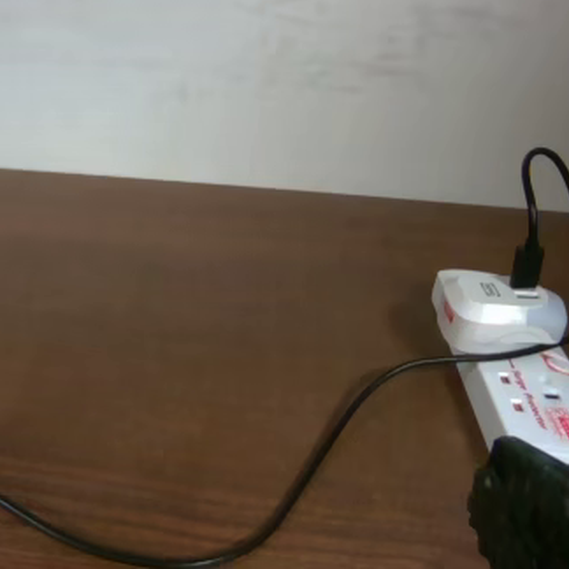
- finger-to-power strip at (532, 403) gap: 28.5cm
